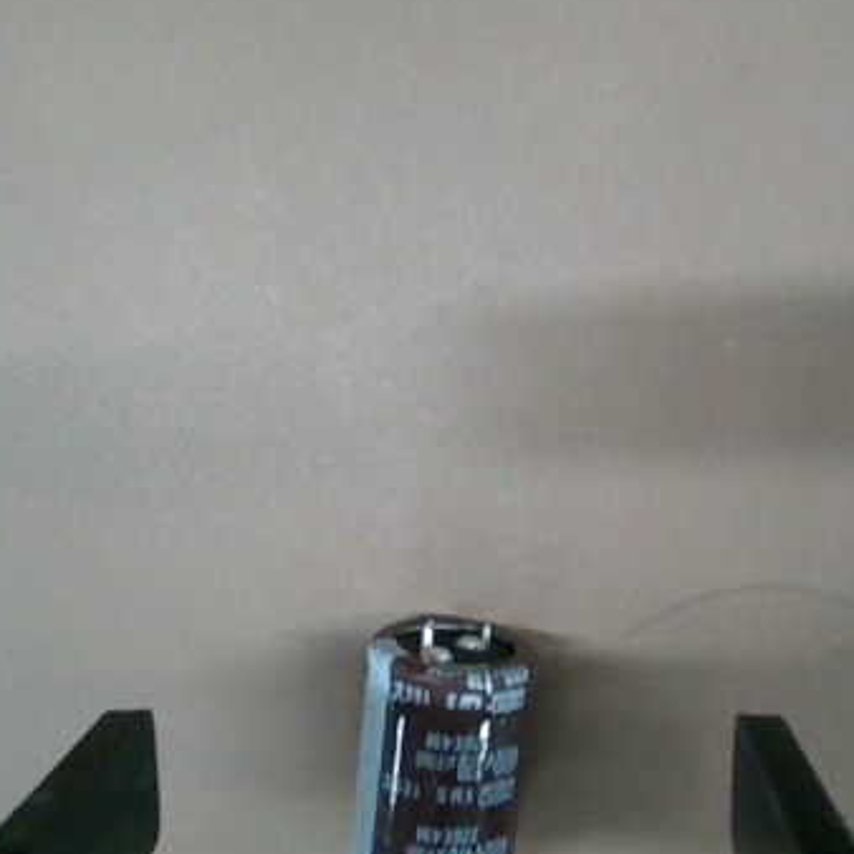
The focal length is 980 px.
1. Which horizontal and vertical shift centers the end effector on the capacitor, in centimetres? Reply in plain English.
The lateral and vertical move bringing the gripper in line with the capacitor is 0.0 cm to the left and 0.3 cm down.
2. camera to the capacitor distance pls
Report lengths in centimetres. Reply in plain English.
Relative to the camera, the capacitor sits at a depth of 16.2 cm.
